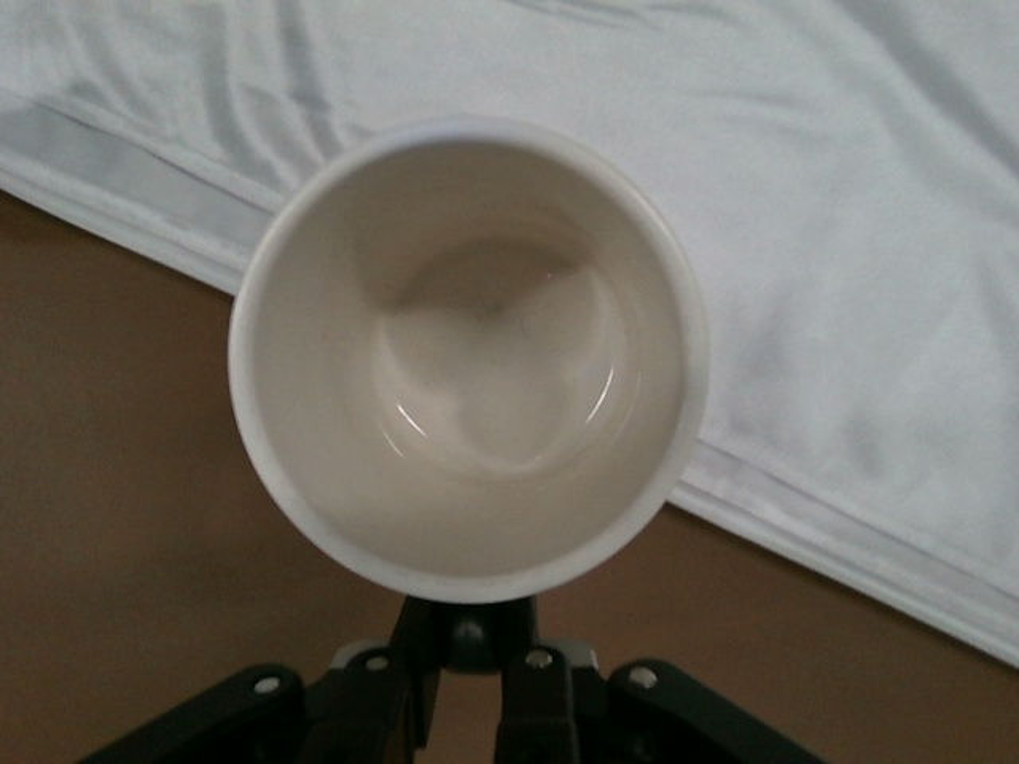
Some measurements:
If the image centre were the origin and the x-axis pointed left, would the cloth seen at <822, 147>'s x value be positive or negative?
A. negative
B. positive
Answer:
A
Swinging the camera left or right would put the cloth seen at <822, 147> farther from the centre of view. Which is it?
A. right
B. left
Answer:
B
